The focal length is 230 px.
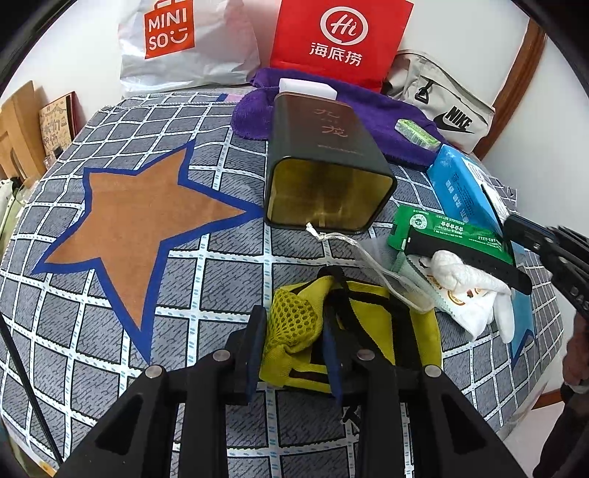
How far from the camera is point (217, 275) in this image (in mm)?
132

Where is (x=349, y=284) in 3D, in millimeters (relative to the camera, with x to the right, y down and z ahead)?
(36, 18, 137)

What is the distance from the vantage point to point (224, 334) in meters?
0.115

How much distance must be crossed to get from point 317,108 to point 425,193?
0.553ft

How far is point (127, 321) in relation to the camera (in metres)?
0.104

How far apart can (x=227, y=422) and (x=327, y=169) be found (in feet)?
0.484

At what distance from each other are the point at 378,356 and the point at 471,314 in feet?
0.326

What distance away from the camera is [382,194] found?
136 mm

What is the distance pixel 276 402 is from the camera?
3.98 inches

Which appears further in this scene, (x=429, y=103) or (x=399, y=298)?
(x=429, y=103)

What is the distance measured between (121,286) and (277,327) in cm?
10.2

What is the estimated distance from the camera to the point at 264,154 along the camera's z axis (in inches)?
8.05

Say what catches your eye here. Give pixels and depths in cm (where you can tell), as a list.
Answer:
- white drawstring [335, 236]: 16.2 cm
- white Miniso bag [177, 44]
- orange star [140, 221]: 13.8 cm
- black strap [471, 257]: 13.5 cm
- red paper bag [339, 37]
- beige Nike bag [449, 110]: 33.0 cm

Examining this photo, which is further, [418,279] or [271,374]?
[418,279]

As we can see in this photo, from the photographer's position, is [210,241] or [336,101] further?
[336,101]

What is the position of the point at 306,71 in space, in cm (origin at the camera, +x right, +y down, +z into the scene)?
(2.9, -34.0, 31.4)

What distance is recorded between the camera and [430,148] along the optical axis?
28.6 cm

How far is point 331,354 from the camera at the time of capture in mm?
83
